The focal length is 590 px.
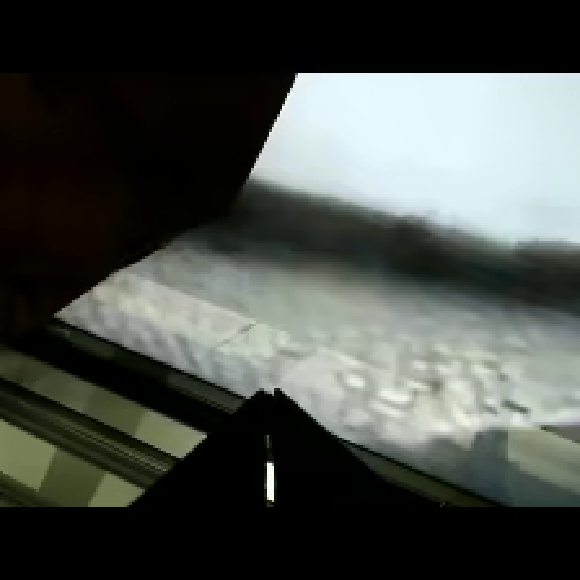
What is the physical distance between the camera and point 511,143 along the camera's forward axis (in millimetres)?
281

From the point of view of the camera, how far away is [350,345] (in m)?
0.337

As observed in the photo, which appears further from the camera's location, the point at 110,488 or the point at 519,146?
the point at 110,488

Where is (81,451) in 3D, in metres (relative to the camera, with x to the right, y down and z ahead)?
(-0.115, 0.088, 0.402)

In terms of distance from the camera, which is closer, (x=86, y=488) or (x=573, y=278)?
(x=573, y=278)

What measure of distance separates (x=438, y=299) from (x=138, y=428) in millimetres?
207

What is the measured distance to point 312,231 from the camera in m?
0.326

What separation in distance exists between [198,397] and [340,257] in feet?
0.423

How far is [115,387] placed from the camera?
39.2 cm

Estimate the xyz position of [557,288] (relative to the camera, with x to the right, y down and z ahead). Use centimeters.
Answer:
(15.0, -1.6, 29.2)

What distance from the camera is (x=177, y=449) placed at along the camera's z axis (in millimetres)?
386

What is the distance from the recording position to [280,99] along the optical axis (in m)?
0.309

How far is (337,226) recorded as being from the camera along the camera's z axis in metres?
0.321

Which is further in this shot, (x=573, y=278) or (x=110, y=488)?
(x=110, y=488)

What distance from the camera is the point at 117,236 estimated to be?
0.354 m

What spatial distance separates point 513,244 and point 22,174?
0.929ft

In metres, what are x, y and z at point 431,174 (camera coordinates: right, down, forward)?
(0.090, -0.074, 0.298)

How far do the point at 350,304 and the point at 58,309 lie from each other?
0.616ft

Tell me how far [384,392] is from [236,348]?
3.59 inches

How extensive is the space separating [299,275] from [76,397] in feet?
0.581

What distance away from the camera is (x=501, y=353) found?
12.18 inches
